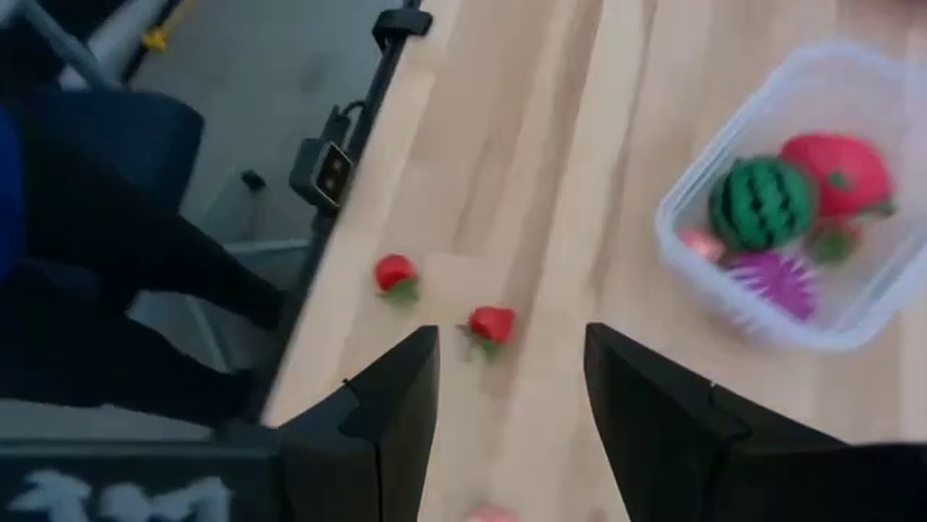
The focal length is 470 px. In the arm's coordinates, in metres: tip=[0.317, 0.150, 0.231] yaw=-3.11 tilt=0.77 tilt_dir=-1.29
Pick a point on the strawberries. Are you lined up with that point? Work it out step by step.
Strawberries: at (394, 273)
Spot straight below the gripper: (560, 415)
Gap right in the picture ≈ -0.116 m
Gap up in the picture ≈ 0.103 m
Picture right, in the arm's axes = (cos(yaw), sin(yaw)) = (cos(-3.11), sin(-3.11)) = (-1.000, -0.032)
Picture up, in the arm's axes = (-sin(yaw), cos(yaw)) = (0.032, -1.000)
Move = gap right × picture right + gap up × picture up = -0.116 × (-1.000, -0.032) + 0.103 × (0.032, -1.000) = (0.119, -0.099) m
Goal = tip + move = (0.317, 0.150) + (0.119, -0.099) = (0.436, 0.051) m
Distance to move = √(0.119² + (-0.099)²) = 0.155 m
Lined up (within 0.02 m)? 0.155 ≥ 0.02, so no
